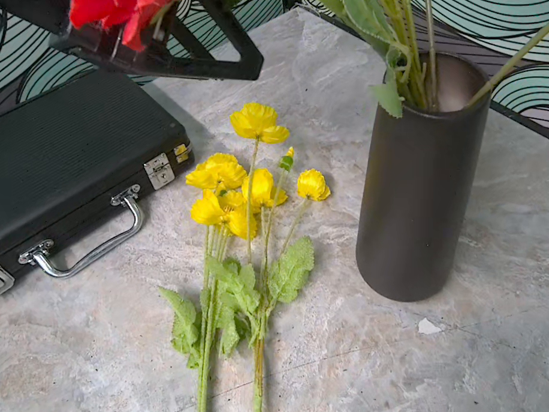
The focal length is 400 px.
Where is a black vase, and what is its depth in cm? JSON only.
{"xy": [425, 147], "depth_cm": 27.4}
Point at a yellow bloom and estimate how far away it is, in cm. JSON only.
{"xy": [253, 122], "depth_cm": 46.1}
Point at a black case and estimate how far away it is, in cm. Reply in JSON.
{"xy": [21, 182], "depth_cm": 44.2}
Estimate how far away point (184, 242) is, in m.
0.467
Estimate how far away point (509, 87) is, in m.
0.589
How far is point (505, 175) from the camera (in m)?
0.507
